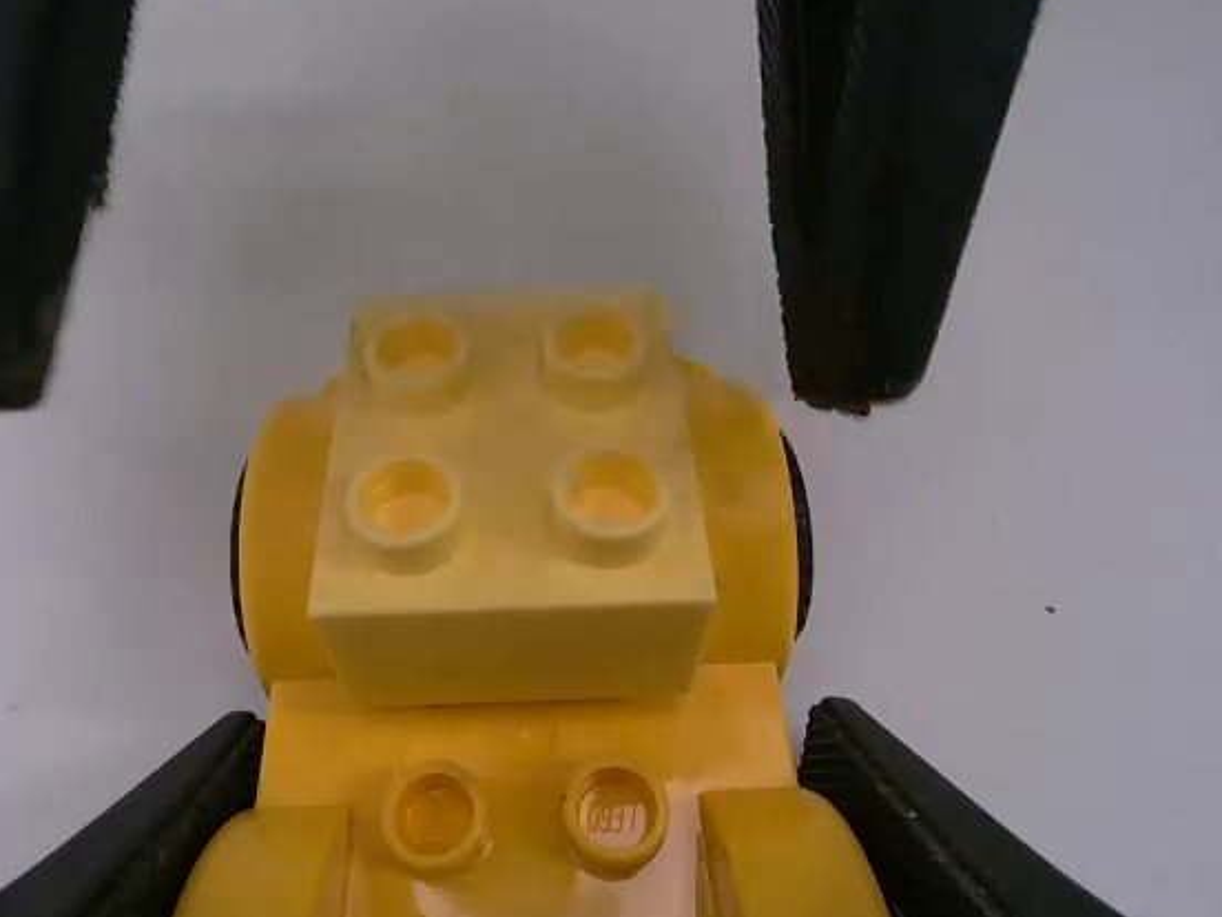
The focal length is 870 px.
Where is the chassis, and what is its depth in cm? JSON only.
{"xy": [514, 738], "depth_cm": 7.7}
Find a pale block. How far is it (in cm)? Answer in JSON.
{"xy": [514, 647], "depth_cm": 7.0}
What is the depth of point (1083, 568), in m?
0.112
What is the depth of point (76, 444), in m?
0.127
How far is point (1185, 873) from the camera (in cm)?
9.2
